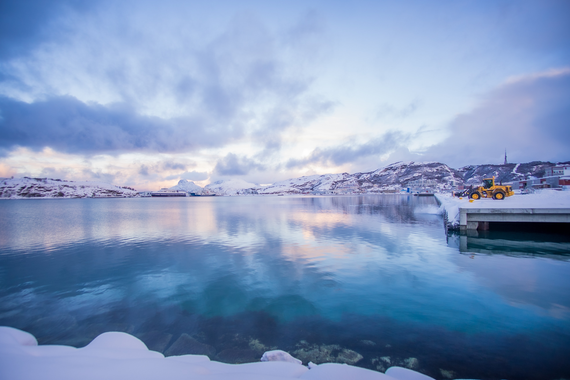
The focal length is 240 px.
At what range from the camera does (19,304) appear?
10.8 meters

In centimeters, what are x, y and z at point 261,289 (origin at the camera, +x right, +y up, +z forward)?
(-117, -497, 1209)

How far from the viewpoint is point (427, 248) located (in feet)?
65.8

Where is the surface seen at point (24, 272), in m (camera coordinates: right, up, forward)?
(-16.41, -5.21, 15.29)

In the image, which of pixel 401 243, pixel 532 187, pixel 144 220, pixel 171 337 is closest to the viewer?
pixel 171 337

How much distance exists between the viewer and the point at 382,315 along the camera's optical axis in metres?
9.23

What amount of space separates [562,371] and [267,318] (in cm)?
831

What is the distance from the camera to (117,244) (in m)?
23.4

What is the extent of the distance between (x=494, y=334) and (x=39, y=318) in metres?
16.4

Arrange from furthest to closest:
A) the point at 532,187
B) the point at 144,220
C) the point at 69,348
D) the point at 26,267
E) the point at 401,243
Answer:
the point at 532,187
the point at 144,220
the point at 401,243
the point at 26,267
the point at 69,348

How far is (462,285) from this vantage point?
12148mm

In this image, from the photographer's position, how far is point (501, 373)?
20.0 feet

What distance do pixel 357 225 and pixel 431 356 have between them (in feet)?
90.4

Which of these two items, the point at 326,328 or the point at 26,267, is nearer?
the point at 326,328

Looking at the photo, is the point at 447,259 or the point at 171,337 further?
the point at 447,259

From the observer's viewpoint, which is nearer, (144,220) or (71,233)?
(71,233)

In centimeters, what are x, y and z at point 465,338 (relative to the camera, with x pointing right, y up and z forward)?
(568, -468, 762)

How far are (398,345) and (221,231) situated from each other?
25.5m

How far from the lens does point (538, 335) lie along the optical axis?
7781 mm

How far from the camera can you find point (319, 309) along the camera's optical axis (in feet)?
32.0

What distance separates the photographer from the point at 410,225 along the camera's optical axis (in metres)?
32.9

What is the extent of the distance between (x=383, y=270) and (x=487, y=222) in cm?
2037

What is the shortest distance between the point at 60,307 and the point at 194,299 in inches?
220
